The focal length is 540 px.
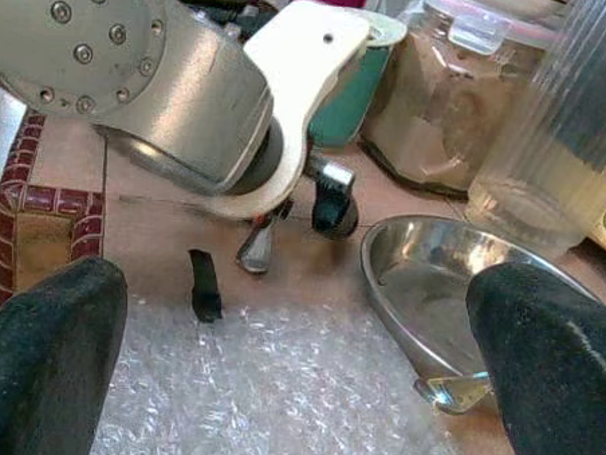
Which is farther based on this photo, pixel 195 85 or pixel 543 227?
pixel 543 227

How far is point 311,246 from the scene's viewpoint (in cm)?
34.0

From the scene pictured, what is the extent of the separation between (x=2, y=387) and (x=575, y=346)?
71 mm

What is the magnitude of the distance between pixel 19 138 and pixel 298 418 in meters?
0.28

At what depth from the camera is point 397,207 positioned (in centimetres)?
42.9

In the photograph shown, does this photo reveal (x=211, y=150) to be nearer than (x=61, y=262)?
Yes

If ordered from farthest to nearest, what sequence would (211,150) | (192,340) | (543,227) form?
(543,227) > (192,340) > (211,150)

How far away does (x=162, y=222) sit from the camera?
1.031 feet

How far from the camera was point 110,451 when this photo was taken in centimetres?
16.7

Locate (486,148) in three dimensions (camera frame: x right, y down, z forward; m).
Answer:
(0.143, -0.062, 0.438)

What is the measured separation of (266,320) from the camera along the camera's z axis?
0.25m

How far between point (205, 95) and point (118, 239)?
5.24 inches

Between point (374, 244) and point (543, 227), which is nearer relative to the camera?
point (374, 244)

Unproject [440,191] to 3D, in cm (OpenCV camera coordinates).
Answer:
(11.4, -3.0, 46.5)

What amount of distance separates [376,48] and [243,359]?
29.7cm

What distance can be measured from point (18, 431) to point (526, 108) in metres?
0.42

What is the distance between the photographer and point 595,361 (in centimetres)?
6.9

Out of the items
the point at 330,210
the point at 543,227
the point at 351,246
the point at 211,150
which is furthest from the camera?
the point at 543,227

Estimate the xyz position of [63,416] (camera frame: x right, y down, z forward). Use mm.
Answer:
(-31, 24, 65)

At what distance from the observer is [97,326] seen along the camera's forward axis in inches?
3.16

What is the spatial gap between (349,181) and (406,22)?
0.832 ft

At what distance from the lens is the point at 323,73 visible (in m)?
0.26

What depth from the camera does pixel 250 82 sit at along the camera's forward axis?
19.6 cm
